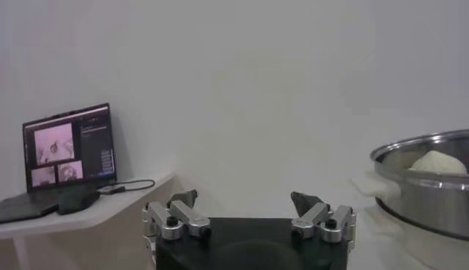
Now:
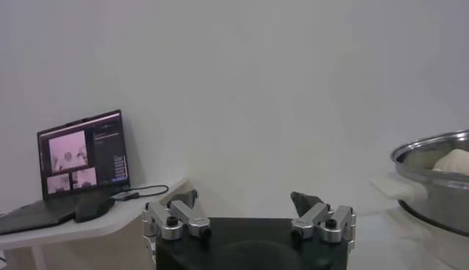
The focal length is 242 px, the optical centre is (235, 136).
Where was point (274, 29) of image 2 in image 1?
[265, 28]
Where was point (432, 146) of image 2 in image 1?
[410, 147]
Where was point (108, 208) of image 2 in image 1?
[92, 201]
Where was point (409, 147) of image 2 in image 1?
[388, 147]
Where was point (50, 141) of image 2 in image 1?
[36, 133]
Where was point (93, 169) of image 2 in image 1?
[79, 162]
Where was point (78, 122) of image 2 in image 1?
[65, 115]
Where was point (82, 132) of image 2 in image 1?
[69, 125]
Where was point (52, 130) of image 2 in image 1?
[38, 121]
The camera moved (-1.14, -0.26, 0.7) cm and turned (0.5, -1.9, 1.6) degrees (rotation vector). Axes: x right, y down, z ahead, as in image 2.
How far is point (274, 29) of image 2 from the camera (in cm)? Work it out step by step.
Same point in image 1: (265, 28)
Lens distortion: small
With the camera's turn undone = (265, 28) rotated by (-0.5, 1.9, -1.6) degrees = (270, 29)
Shift in x = 270 - 274 = -4 px, too small to triangulate
Estimated depth: about 68.7 cm
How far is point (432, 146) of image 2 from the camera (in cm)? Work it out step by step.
Same point in image 1: (410, 147)
Lens distortion: small
With the camera's turn undone = (410, 147) rotated by (-0.5, 1.9, -1.6) degrees = (423, 144)
Shift in x = 423 - 432 = -9 px, too small to triangulate
Estimated depth: about 43.2 cm
